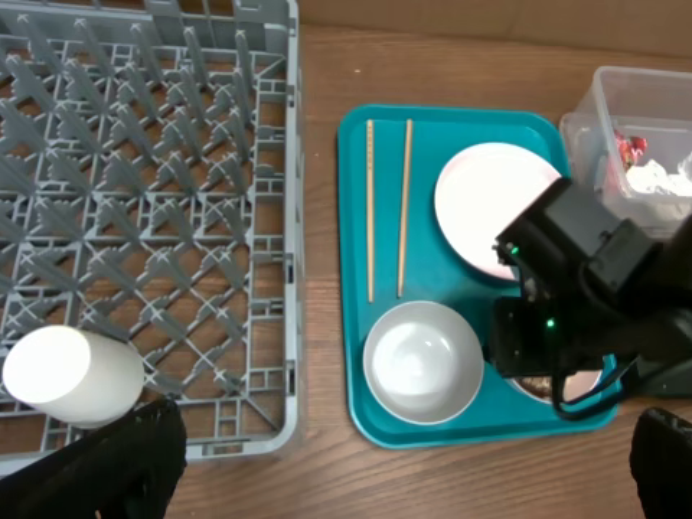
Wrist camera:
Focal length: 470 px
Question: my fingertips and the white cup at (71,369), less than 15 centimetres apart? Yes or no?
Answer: No

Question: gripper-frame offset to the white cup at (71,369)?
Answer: 24.5 centimetres left, 14.6 centimetres down, 19.5 centimetres forward

